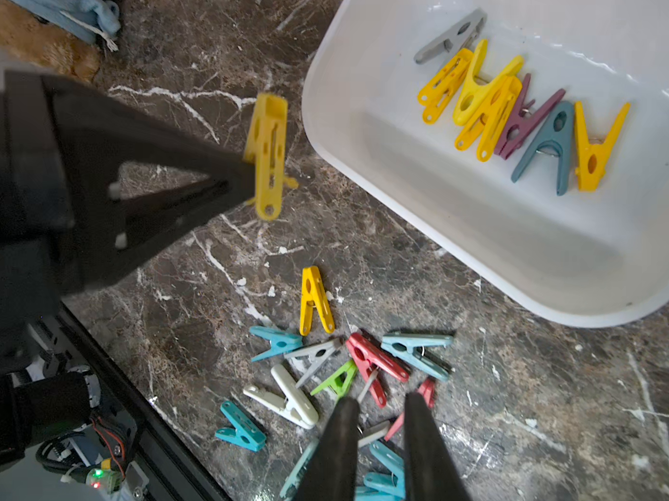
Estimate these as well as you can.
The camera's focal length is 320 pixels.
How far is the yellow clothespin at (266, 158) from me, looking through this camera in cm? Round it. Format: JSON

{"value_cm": 16}

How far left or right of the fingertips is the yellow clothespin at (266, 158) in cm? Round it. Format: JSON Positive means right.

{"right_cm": -6}

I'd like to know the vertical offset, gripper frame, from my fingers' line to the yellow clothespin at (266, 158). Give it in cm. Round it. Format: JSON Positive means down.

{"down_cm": -5}

